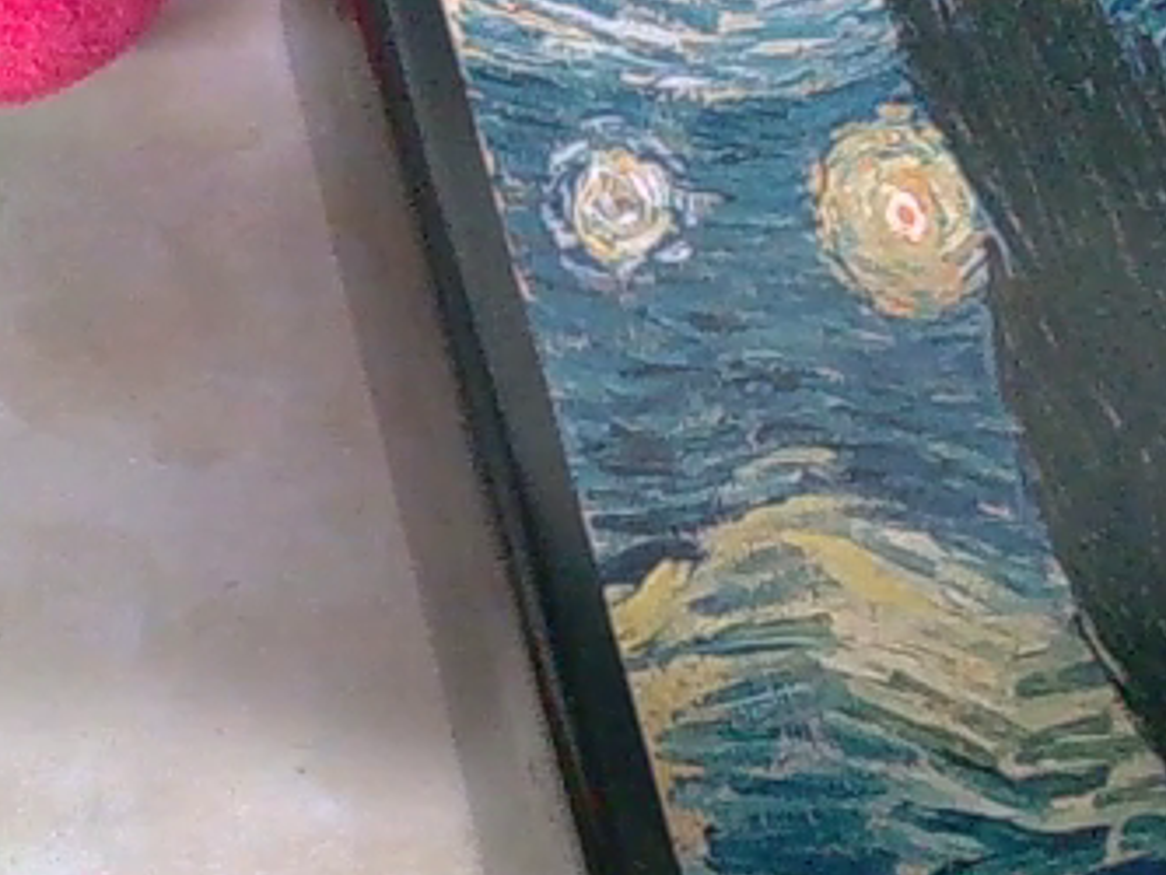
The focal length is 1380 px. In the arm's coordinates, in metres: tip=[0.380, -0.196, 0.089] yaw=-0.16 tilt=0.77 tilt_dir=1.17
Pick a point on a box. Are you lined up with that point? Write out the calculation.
Box: pixel (1048, 180)
Spot straight below the gripper: (580, 832)
Error right in the picture ≈ 0.033 m
Error up in the picture ≈ 0.047 m
Picture right, in the arm's axes = (cos(yaw), sin(yaw)) = (cos(-0.16), sin(-0.16)) = (0.987, -0.159)
Picture up, in the arm's axes = (-sin(yaw), cos(yaw)) = (0.159, 0.987)
Move = error right × picture right + error up × picture up = 0.033 × (0.987, -0.159) + 0.047 × (0.159, 0.987) = (0.040, 0.041) m
New position = tip + move = (0.380, -0.196) + (0.040, 0.041) = (0.420, -0.155) m
Length of the move = √(0.040² + 0.041²) = 0.057 m
Lined up (within 0.02 m)? 0.057 ≥ 0.02, so no
